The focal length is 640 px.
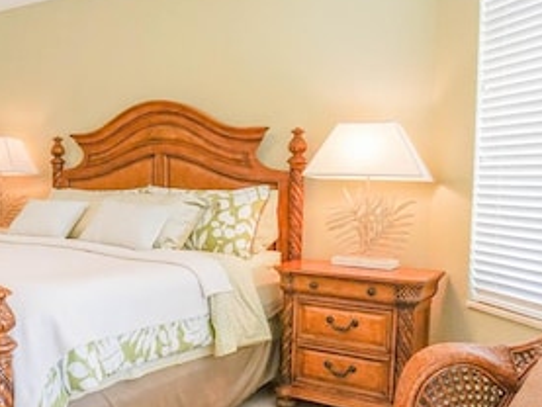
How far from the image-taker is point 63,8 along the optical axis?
15.7ft

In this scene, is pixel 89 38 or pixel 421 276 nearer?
pixel 421 276

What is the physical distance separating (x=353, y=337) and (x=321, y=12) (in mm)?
1882

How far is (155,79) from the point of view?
14.5 feet

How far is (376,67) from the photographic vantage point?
3.80 m

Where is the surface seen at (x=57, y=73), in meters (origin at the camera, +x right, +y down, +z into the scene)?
(-1.67, -1.02, 4.83)

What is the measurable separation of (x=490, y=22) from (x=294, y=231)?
4.72ft

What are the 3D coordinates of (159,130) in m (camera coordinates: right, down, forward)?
(-0.77, -0.50, 4.31)

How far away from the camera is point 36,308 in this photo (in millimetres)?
2078

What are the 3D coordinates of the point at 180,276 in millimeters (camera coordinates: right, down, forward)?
(-413, 333, 2875)

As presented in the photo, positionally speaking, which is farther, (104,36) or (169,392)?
(104,36)

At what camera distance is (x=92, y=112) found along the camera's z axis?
4.70 m

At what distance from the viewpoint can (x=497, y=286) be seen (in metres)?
3.22

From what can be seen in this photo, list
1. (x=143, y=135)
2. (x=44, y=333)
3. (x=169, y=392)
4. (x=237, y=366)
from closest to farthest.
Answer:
(x=44, y=333) < (x=169, y=392) < (x=237, y=366) < (x=143, y=135)

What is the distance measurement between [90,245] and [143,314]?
0.96 meters

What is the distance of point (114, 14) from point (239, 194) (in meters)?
1.79

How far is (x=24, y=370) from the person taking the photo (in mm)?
1980

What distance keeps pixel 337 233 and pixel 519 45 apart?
1.34 m

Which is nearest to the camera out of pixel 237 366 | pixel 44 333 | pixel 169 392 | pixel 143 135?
pixel 44 333

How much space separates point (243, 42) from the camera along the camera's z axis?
13.6 ft

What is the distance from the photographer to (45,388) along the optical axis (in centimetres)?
203

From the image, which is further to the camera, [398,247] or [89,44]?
[89,44]

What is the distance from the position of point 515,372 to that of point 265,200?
1887 millimetres
